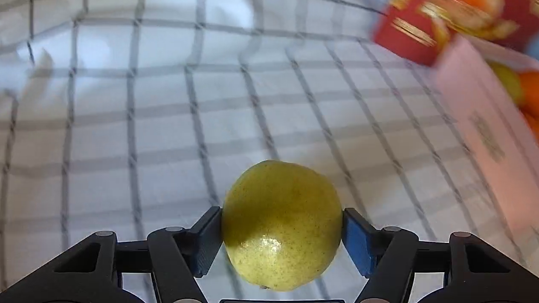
> For a 10 cm opening, is the round yellow-green speckled pear narrow enough?
Yes
> How much distance separates the camera from the round yellow-green speckled pear? [centimeters]
12.2 cm
